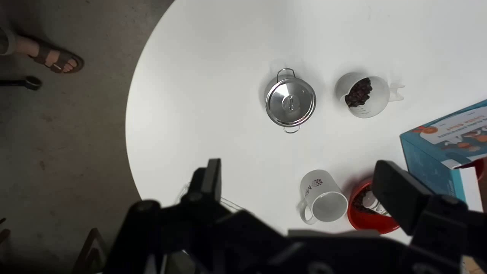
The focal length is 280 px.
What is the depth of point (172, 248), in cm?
11.1
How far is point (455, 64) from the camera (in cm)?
60.6
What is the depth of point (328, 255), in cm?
8.4
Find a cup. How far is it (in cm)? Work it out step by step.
Position in the image: (325, 201)
Edge pixels: (319, 169), (325, 221)
Size in the image = sqrt((325 - 319)^2 + (221 - 169)^2) = 52 px
Actual size: about 12.2 cm
Distance from the camera = focal length * actual size / size in the image = 280 * 12.2 / 52 = 65.7 cm
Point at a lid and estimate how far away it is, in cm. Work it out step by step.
Position in the image: (291, 96)
Edge pixels: (279, 125), (302, 79)
Size in the image = sqrt((302 - 279)^2 + (125 - 79)^2) = 51 px
Actual size: about 9.9 cm
Distance from the camera = focal length * actual size / size in the image = 280 * 9.9 / 51 = 54.4 cm
